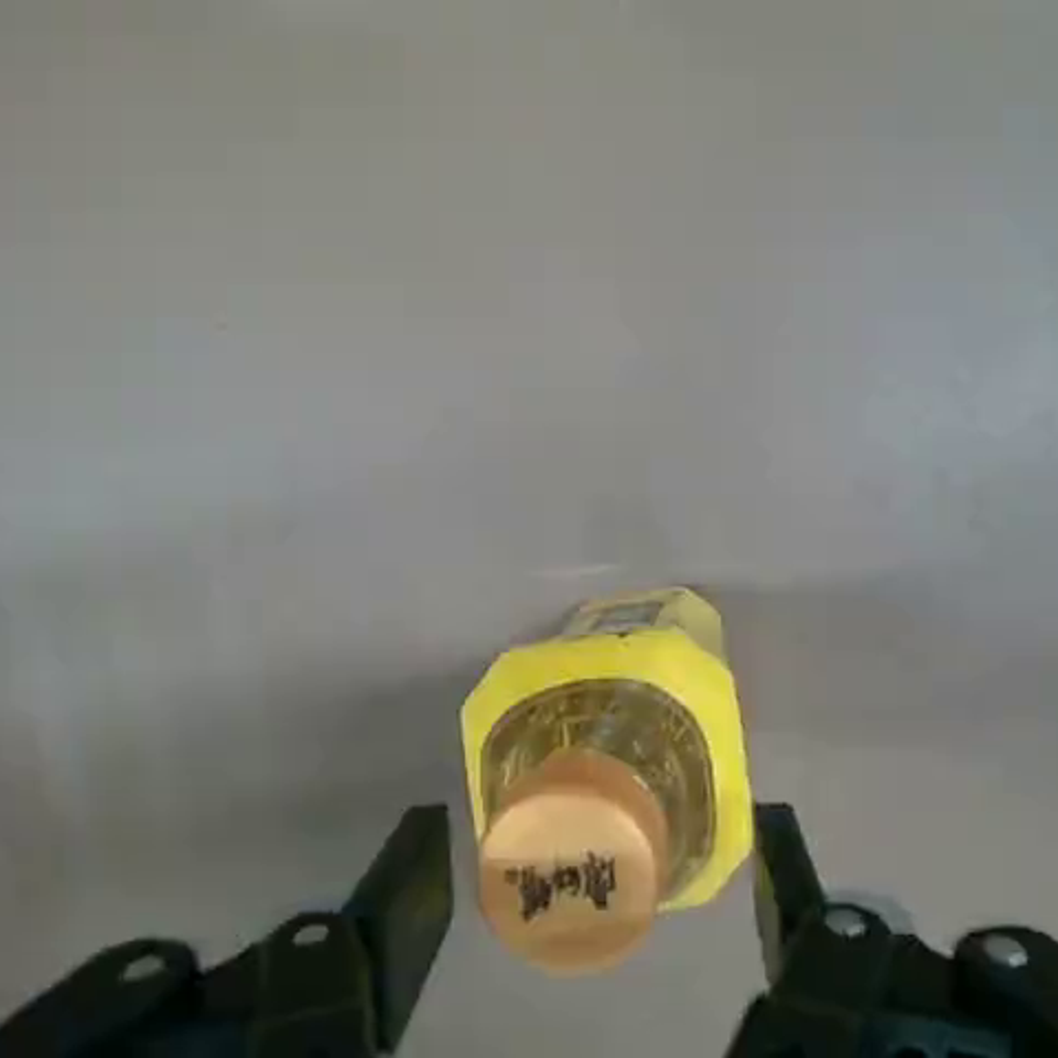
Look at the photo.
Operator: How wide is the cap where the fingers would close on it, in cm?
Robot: roughly 2.9cm
